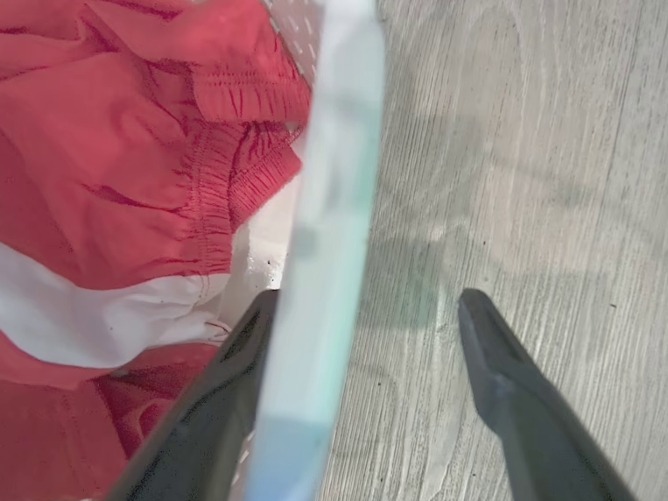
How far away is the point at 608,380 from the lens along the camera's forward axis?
21.6 cm

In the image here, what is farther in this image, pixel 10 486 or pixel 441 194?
pixel 441 194

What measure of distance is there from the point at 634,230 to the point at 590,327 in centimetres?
5.4

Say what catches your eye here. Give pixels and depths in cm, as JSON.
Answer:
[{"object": "floor", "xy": [640, 179], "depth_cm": 20.5}]

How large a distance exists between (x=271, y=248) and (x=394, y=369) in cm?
8.8

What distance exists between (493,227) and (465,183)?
0.026 meters

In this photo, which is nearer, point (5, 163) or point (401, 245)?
point (5, 163)

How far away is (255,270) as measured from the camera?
8.21 inches

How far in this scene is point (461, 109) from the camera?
0.209m

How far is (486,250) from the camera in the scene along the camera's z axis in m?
0.214

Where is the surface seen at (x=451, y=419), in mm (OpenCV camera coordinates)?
(61, 88, 222)

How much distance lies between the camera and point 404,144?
0.212 meters

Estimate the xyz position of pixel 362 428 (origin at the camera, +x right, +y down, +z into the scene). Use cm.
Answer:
(1.5, 9.2, 22.4)

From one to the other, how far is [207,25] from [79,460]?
161 mm

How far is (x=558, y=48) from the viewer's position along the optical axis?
0.665ft

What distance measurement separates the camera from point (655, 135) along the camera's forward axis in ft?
0.665

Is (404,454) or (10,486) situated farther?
(404,454)

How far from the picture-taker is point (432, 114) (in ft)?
0.688
